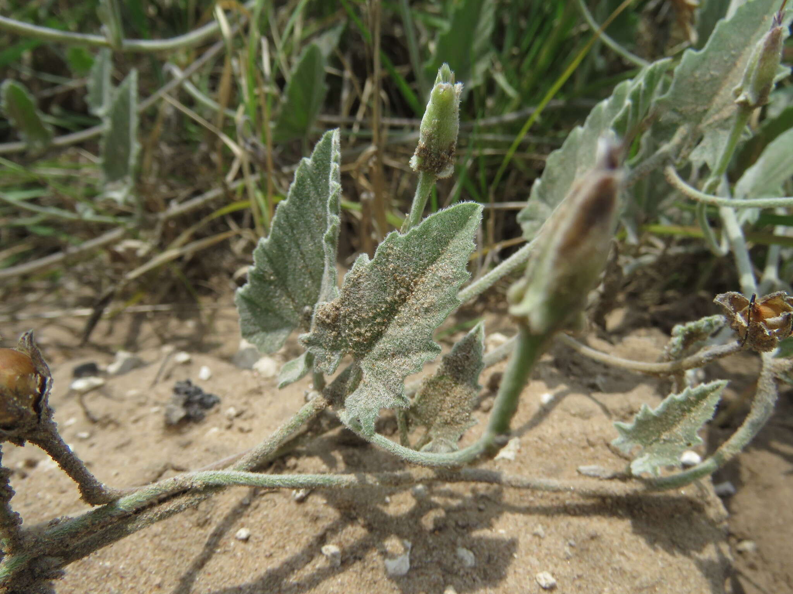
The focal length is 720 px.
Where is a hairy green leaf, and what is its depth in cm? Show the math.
Position in the image: (394, 309)
Edges: (345, 404), (464, 203)
Apparent span = √((464 - 345)² + (404 - 203)²) = 234 px
Real span ≈ 3.0 cm
Depth = focal length × real span / apparent span = 720 × 3.0 / 234 = 9.2 cm
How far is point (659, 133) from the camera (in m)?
0.127
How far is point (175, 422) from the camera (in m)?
0.128
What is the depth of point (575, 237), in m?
0.059
